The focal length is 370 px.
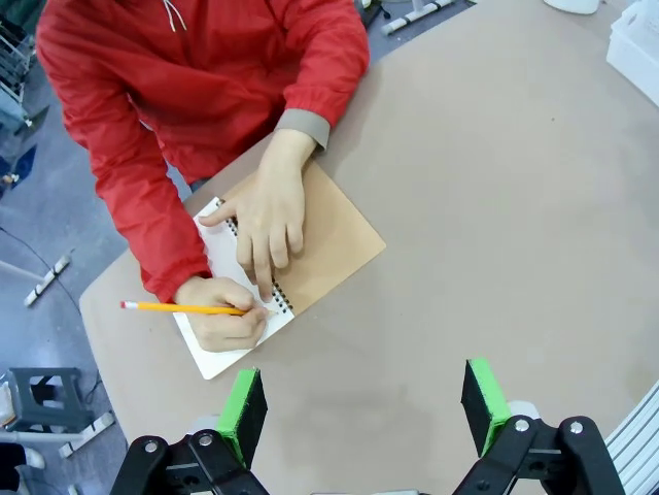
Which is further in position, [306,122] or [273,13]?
[273,13]

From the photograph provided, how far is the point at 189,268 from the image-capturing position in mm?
427

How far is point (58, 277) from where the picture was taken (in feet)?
5.962

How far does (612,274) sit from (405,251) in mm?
260

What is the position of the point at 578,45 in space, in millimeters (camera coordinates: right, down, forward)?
(415, -342, 449)

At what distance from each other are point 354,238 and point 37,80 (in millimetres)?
4617

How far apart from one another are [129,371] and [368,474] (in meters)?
0.365

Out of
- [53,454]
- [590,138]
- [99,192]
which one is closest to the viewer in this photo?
[590,138]

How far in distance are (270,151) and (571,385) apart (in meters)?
0.452

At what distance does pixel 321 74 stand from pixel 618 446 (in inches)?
23.36

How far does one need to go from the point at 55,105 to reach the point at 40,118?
23.0 cm

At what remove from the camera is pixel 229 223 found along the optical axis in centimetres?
49.7

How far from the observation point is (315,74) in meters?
0.463

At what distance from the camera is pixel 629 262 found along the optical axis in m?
0.347

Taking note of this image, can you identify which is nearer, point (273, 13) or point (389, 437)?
point (389, 437)

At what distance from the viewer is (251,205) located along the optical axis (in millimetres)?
437

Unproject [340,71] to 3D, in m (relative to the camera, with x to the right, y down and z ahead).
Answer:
(0.016, -0.240, 0.458)

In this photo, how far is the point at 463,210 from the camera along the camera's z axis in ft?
1.392

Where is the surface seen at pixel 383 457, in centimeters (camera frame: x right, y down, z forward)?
(6.1, 22.4, 36.3)

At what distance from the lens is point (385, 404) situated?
38.1 centimetres

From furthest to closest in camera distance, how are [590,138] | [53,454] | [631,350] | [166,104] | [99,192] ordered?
[53,454], [166,104], [99,192], [590,138], [631,350]

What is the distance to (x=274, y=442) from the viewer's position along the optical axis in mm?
398

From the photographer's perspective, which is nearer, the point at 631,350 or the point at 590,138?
the point at 631,350
